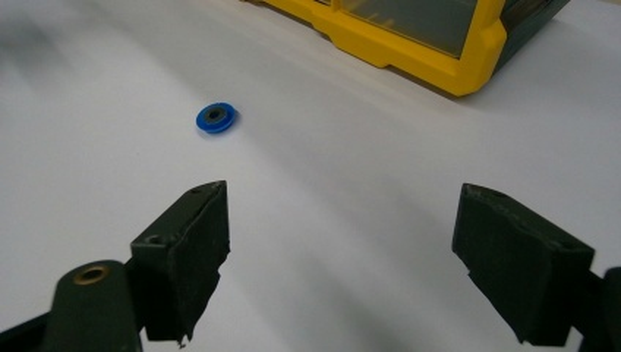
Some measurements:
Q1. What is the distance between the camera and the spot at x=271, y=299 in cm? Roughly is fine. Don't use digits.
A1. sixteen centimetres

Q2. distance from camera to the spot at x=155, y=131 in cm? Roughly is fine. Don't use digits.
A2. twenty-five centimetres

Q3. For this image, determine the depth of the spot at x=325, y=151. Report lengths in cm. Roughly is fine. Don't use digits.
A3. twenty-one centimetres

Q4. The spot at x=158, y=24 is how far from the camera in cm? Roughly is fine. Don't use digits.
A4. thirty-four centimetres

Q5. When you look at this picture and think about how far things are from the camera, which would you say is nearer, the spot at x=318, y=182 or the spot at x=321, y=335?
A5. the spot at x=321, y=335

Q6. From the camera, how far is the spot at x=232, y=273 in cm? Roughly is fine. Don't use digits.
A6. seventeen centimetres

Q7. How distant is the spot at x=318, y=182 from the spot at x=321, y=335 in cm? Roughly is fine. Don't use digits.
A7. nine centimetres

